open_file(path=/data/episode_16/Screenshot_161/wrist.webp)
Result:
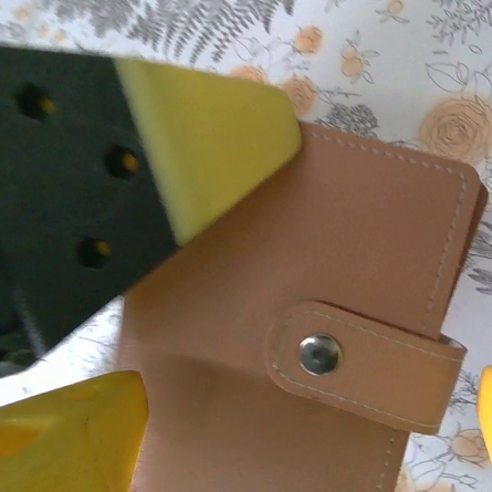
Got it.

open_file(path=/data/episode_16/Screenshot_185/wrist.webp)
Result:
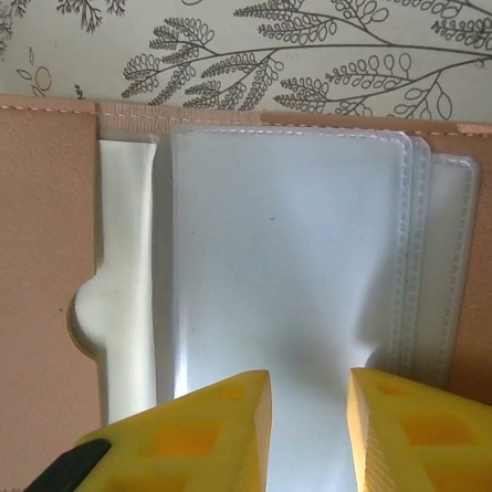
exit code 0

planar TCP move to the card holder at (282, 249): 0.007 m left and 0.027 m up
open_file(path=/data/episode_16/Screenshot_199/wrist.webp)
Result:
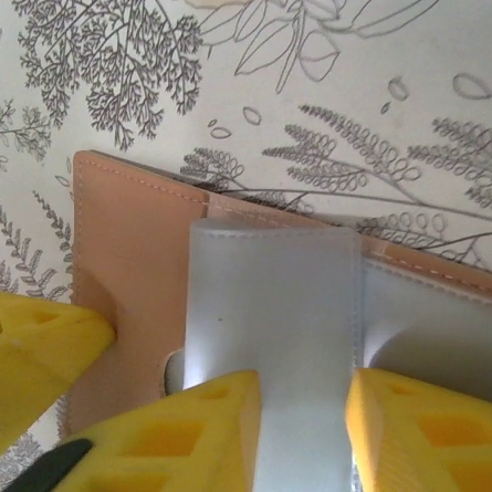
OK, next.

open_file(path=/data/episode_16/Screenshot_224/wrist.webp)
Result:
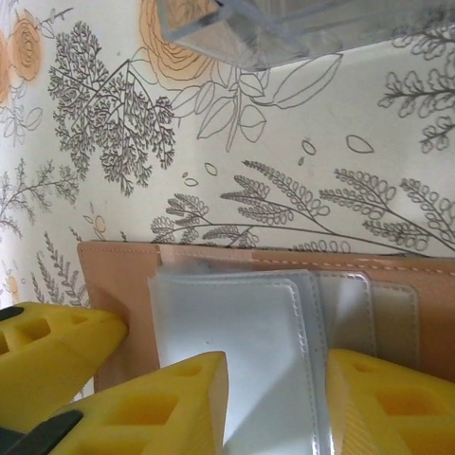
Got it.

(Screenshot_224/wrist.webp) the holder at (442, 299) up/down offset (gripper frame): 0.024 m up
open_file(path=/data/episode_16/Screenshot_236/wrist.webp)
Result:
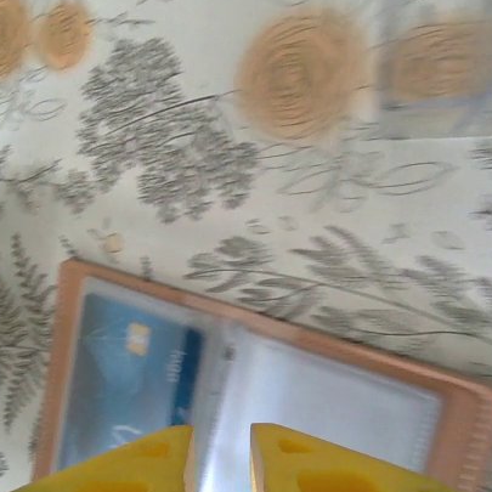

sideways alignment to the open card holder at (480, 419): 0.072 m right
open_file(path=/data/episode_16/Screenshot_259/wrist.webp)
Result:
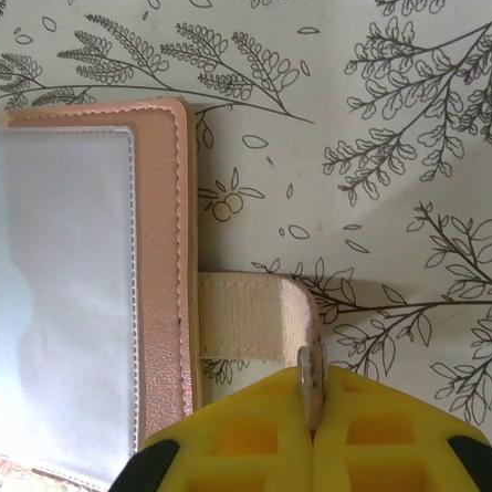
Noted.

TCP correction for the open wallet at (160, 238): 0.036 m left and 0.026 m up
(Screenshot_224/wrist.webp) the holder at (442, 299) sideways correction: 0.035 m right
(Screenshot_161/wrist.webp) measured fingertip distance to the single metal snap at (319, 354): 0.010 m
